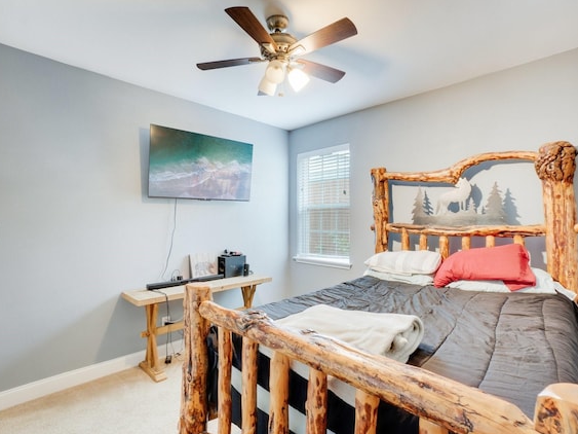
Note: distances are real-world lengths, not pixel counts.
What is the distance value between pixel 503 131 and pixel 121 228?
3.36 metres

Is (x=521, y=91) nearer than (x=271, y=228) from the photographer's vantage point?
Yes

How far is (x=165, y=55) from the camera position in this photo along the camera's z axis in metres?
2.30

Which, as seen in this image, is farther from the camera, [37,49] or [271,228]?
[271,228]

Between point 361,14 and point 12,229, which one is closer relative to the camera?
point 361,14

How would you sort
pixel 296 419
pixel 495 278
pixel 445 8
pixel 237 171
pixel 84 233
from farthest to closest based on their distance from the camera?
pixel 237 171
pixel 84 233
pixel 495 278
pixel 445 8
pixel 296 419

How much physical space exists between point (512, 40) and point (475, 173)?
995mm

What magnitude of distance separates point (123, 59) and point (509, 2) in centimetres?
258

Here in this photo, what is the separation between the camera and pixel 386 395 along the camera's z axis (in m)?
0.69

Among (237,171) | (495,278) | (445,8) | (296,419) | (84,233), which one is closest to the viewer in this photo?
(296,419)

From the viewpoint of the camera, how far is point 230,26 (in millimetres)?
1944

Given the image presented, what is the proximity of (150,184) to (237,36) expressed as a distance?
1515mm

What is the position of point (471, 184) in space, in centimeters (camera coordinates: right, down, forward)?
(158, -28, 261)

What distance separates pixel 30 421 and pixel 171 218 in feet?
5.74

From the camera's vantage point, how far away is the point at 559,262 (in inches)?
79.3

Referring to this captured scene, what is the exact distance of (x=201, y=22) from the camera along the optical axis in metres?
1.91

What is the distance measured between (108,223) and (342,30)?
2.38m

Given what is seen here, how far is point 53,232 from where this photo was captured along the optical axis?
2.42 meters

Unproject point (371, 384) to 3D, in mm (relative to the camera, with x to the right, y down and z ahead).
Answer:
(197, 398, 725)

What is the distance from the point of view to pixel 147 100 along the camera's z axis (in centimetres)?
290

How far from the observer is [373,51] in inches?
86.7

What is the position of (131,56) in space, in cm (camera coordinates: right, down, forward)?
(-117, -120, 232)

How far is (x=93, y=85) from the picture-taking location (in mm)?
2596
